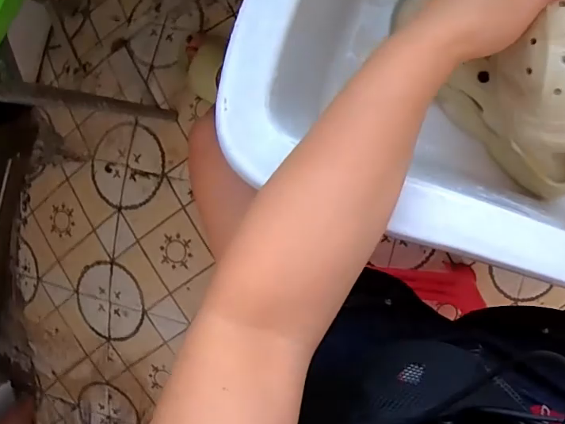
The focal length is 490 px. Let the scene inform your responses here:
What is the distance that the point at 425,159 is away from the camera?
49.3cm

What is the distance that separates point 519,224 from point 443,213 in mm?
55

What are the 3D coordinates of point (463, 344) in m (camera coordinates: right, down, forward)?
(0.173, 0.131, 0.440)

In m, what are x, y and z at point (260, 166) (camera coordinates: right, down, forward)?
(-0.015, -0.028, 0.310)

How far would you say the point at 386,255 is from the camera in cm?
98.4

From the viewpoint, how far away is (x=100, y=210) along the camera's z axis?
3.421 ft

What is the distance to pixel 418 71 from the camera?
0.258 metres

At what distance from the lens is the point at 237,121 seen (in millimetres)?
314

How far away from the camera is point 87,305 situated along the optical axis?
1.074 meters

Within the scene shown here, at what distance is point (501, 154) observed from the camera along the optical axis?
42.0 cm

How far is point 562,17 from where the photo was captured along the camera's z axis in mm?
271

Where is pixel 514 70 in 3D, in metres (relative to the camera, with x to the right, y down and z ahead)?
(0.161, -0.106, 0.311)

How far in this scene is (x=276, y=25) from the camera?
12.16 inches
